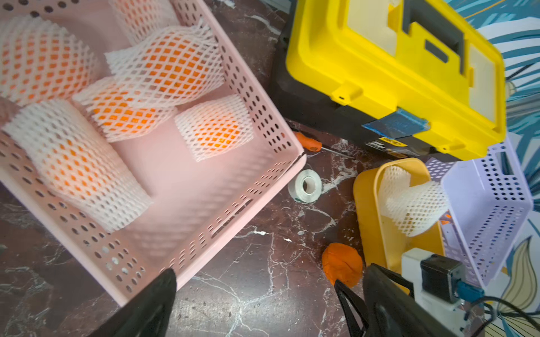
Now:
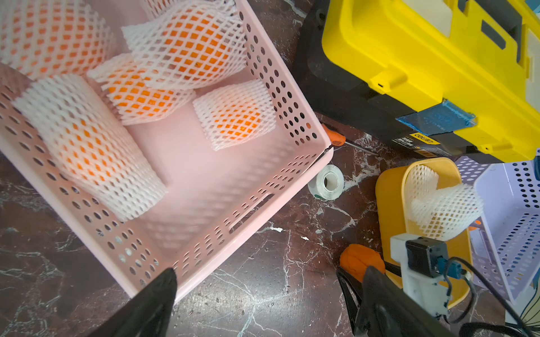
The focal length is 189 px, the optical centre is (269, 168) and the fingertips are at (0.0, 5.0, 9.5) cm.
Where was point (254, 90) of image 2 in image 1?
[232, 104]
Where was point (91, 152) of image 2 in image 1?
[78, 169]
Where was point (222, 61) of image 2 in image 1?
[200, 80]
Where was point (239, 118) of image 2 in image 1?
[218, 131]
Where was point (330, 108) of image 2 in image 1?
[304, 117]
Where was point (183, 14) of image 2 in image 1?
[162, 40]
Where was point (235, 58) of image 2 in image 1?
[213, 76]
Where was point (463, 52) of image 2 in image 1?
[409, 68]
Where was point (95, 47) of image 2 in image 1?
[79, 73]
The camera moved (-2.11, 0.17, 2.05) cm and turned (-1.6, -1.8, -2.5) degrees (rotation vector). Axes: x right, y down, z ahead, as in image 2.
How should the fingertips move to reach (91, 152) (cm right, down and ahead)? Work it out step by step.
In image 1: (78, 169)
Lens distortion: small
Without the rotation = (78, 169) rotated by (1.6, 1.8, 2.5) degrees = (90, 156)
Parallax in y = 156 - 152 = 4 px, too small to triangulate
Depth by eye: about 17.2 cm
Right of the camera: about -16.2 cm
Down from the camera: about -1.3 cm
From the fingertips = (right, down, depth) - fingertips = (-16.2, -1.3, 17.2) - (0.0, 5.0, 9.5) = (-16.2, -6.3, 7.7) cm
Would the fingertips close on that exact spot? no
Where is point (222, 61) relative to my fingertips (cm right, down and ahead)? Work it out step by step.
In image 1: (200, 80)
Lens distortion: small
Without the rotation = (200, 80) rotated by (1.6, 1.8, 2.5) degrees = (210, 72)
Parallax in x = 210 - 222 = -12 px
Pixels from centre = 210 - 269 = -59 px
Depth = (focal length * move right - pixels from centre * move ahead) / parallax = (189 * (-2.11) - (-59) * 2.05) / (-12) = (-398.79 - (-120.95)) / (-12) = -277.84 / (-12) = 23.2 cm
Right of the camera: about -5.8 cm
Down from the camera: about -12.3 cm
From the fingertips = (right, down, depth) - fingertips = (-5.8, -12.3, 23.2) - (0.0, 5.0, 9.5) = (-5.8, -17.3, 13.7) cm
Would the fingertips close on that exact spot? no
